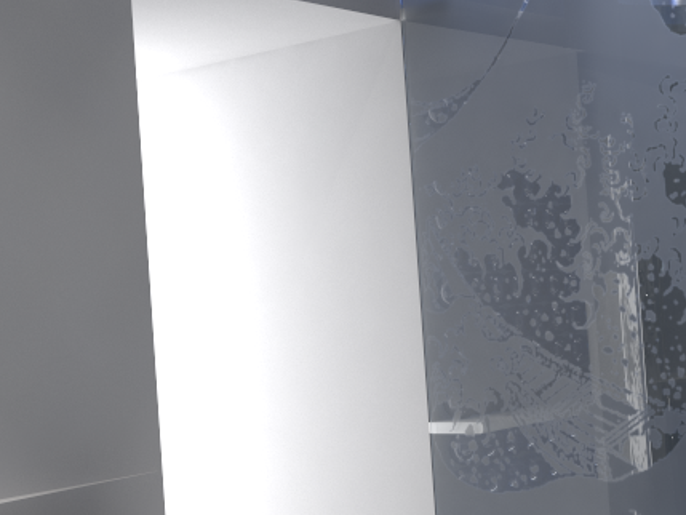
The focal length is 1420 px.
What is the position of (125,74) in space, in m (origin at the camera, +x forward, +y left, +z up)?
(3.13, 0.47, 0.40)

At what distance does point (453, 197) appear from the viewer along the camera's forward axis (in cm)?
375

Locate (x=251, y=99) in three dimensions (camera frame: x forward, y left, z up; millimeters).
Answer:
(4263, 271, 471)

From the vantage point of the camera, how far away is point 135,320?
310 cm

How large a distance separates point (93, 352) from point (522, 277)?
1.17 meters

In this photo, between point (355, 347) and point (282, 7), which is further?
point (355, 347)

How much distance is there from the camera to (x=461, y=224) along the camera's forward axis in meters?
3.74

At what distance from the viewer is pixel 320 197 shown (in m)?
4.09

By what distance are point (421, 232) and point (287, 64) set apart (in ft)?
2.33

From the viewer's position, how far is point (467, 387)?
3732 mm

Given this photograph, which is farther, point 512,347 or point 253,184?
point 253,184

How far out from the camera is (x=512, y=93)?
362cm

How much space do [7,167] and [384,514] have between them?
161 centimetres

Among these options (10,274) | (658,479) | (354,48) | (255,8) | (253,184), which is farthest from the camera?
(253,184)

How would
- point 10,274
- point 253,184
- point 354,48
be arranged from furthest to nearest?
point 253,184 > point 354,48 > point 10,274

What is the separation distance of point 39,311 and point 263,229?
1400 millimetres

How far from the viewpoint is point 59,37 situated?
3.00 meters

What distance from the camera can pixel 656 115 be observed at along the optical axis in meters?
3.35

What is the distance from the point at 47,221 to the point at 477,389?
130cm

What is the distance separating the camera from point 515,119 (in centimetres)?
362

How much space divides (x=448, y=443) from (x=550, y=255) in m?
0.60

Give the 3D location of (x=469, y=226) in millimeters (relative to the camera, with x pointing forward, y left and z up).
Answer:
(3718, -333, 82)

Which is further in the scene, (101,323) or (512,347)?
(512,347)
